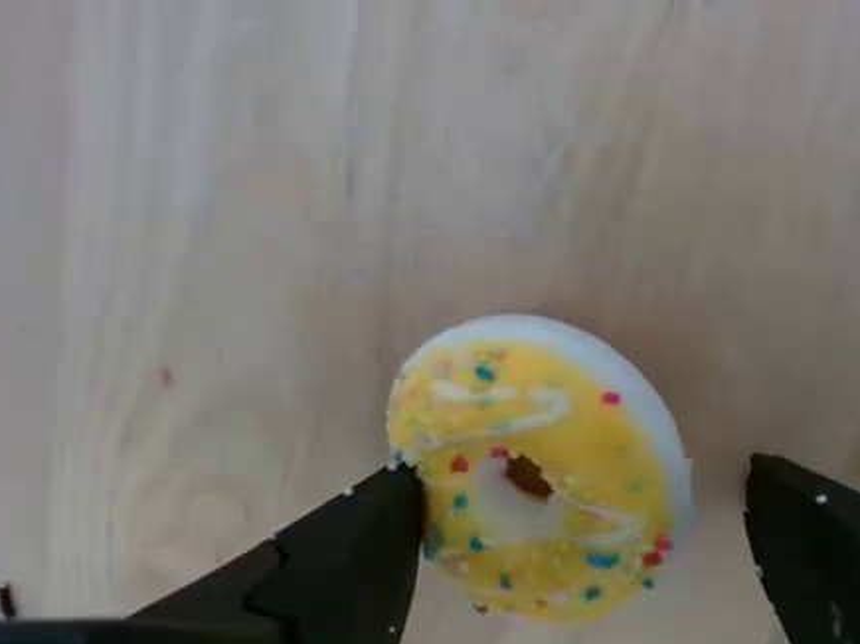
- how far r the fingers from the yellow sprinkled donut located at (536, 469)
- 16mm
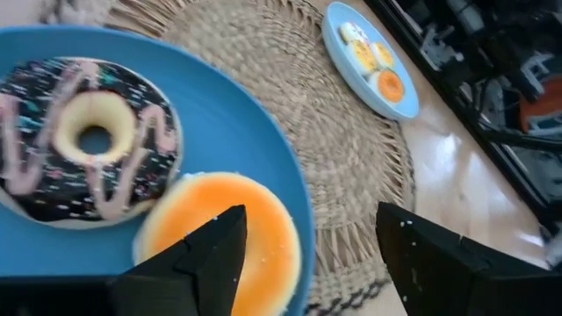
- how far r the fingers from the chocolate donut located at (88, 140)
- 113mm
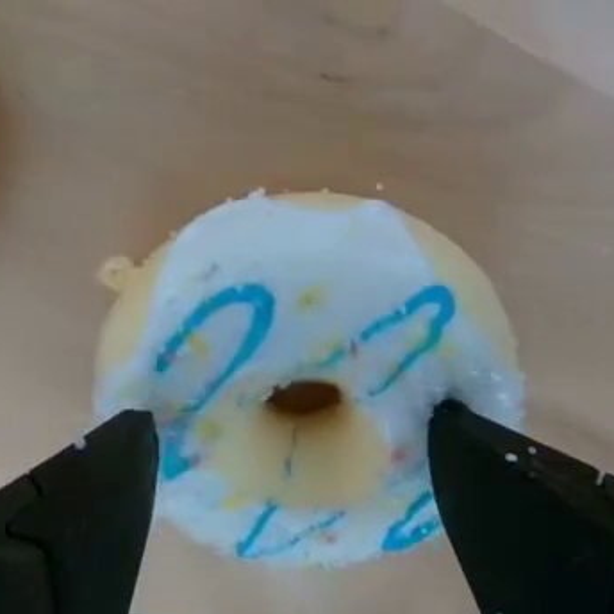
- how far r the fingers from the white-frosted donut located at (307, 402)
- 13mm
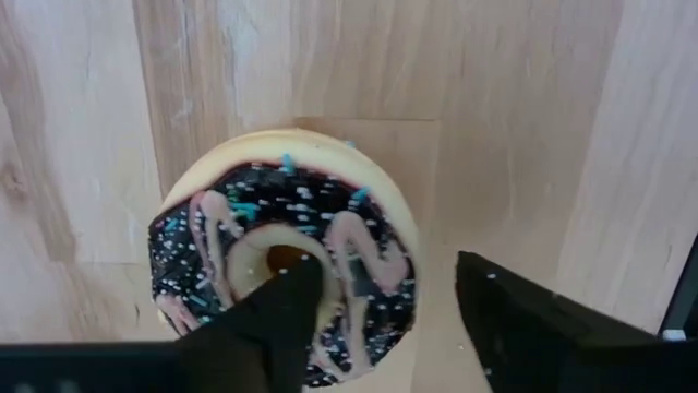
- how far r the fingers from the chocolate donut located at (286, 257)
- 30mm
